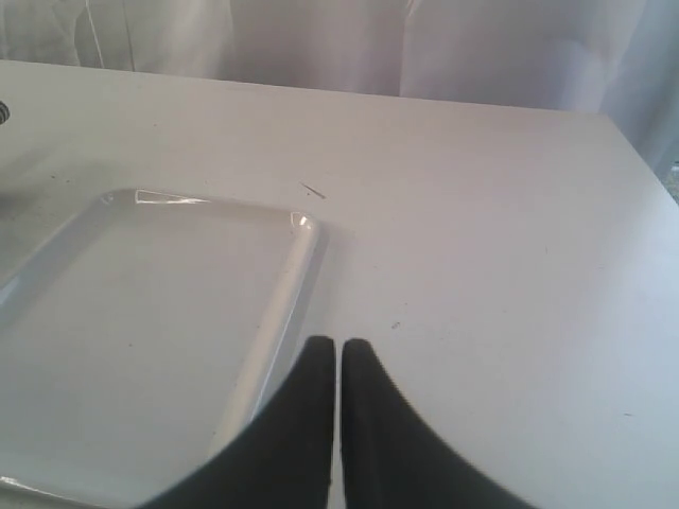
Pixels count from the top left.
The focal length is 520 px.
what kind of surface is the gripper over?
a pale, smooth tabletop
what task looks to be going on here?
unclear, nothing is being held
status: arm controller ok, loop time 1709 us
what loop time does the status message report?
the reported loop time is 1709 us.
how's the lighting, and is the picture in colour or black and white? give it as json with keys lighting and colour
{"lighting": "soft, with some glare", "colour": "colour, but muted"}
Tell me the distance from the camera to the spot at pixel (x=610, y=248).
41.5 cm
